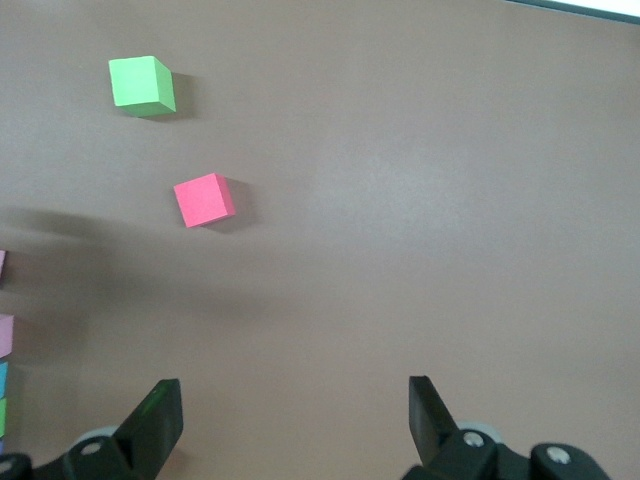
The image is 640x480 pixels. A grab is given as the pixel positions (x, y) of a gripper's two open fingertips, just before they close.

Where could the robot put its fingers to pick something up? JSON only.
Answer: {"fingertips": [[206, 231], [207, 171]]}

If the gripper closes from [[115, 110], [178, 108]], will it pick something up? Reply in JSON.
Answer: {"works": true}

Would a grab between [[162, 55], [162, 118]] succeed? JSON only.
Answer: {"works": true}

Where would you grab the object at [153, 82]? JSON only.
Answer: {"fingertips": [[157, 54], [157, 119]]}

